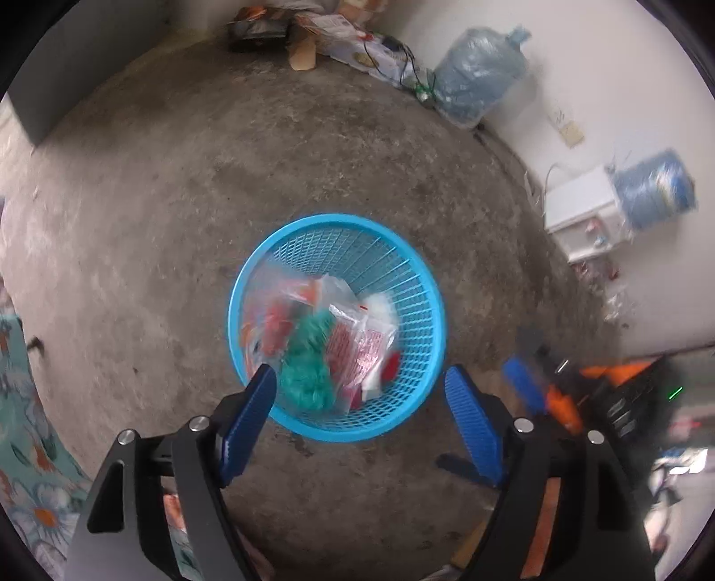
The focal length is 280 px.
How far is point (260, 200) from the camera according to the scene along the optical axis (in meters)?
0.515

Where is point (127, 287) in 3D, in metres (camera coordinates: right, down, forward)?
(-0.421, -0.025, 0.373)

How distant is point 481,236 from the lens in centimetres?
77.1

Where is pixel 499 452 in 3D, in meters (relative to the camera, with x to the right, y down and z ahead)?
(0.046, 0.049, 0.071)

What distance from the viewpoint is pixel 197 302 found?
43.0cm

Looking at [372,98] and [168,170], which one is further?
[372,98]

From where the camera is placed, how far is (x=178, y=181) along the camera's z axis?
1.468ft

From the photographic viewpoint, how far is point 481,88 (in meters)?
0.702

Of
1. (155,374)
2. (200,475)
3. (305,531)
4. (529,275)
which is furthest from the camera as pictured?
(529,275)

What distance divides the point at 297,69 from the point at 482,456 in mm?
1002

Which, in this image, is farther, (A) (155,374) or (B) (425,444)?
(B) (425,444)

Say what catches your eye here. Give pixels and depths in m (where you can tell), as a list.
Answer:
- blue mesh wastebasket (420,286)
- floral mat (27,429)
- white dispenser (581,209): 0.827 m
- green crumpled net (309,362)

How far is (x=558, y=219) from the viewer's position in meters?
0.942

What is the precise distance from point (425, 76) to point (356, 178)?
0.663 metres

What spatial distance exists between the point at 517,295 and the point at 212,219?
879 mm

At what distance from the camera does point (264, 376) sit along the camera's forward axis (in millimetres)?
110

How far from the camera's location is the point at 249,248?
48.9 cm

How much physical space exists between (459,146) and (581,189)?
0.628 meters
